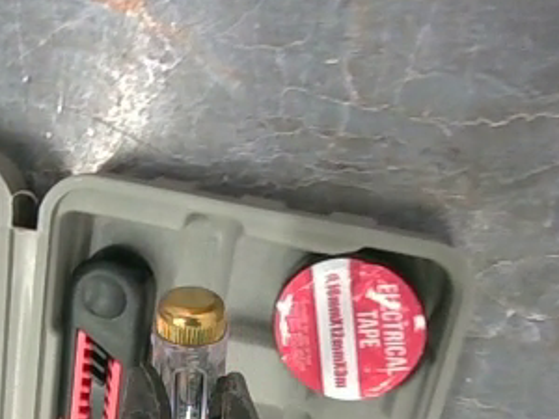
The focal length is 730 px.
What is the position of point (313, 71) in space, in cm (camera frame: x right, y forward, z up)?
(0.9, 21.2, 3.8)

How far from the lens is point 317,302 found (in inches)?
8.08

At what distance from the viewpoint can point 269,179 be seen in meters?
0.22

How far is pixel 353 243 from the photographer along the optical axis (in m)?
0.20

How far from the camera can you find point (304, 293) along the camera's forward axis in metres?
0.20

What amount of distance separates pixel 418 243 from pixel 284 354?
49 millimetres

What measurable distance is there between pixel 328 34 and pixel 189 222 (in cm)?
6.4

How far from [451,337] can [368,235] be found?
3.6 cm

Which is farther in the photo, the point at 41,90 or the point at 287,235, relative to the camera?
the point at 41,90

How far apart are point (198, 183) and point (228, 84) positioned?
0.098 feet

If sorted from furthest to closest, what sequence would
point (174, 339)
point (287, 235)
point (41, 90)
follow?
point (41, 90), point (287, 235), point (174, 339)

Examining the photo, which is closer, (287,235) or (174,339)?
(174,339)

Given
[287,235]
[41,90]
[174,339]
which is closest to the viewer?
[174,339]

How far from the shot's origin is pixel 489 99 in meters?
0.21

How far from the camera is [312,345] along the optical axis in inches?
8.11

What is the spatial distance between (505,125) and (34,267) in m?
0.14

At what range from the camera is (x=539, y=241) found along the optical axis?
217mm

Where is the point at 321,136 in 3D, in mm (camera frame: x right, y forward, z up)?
(12, 216, 20)

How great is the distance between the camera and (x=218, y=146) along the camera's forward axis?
21.9 cm

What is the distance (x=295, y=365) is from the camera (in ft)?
0.68

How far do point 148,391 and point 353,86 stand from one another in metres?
0.12

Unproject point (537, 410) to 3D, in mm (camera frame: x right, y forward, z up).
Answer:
(79, 227, -62)
